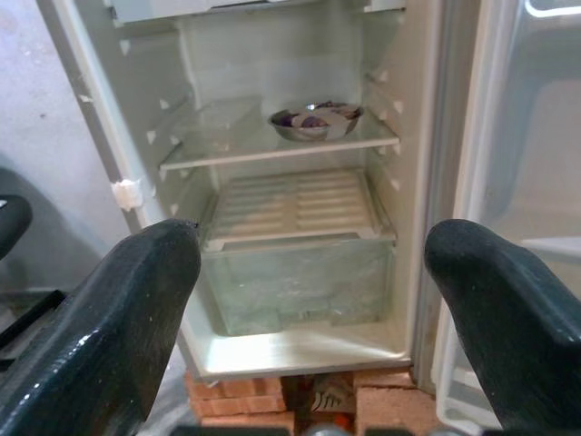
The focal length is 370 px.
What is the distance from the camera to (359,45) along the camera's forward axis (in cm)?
72.3

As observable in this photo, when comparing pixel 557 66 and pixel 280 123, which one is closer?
pixel 557 66

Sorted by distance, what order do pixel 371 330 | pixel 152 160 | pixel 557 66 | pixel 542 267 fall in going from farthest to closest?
pixel 371 330 > pixel 152 160 > pixel 557 66 > pixel 542 267

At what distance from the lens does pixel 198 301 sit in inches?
27.02

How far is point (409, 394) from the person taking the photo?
0.66 meters

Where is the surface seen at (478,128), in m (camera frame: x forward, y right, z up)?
(0.329, 0.167, 0.079)

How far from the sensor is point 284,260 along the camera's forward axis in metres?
0.66

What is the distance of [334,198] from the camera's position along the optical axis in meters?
0.72

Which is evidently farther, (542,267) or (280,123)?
(280,123)

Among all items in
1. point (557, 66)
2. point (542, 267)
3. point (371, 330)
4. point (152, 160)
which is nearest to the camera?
point (542, 267)

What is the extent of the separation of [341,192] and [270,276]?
0.22 metres

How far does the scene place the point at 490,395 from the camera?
81 mm

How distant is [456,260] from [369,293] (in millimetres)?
649

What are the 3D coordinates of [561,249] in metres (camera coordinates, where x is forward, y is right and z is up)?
(0.348, 0.255, -0.030)

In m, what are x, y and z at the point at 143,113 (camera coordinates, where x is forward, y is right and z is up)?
(0.531, -0.213, 0.150)

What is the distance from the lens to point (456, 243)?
0.09 m

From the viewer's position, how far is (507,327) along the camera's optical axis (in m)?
0.07

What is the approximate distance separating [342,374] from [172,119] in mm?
685

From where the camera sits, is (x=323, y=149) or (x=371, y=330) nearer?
(x=323, y=149)

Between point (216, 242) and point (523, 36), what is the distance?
516 mm

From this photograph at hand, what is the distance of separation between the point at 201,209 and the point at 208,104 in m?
0.22

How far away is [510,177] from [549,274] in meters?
0.35

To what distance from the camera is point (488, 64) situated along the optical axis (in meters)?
0.30
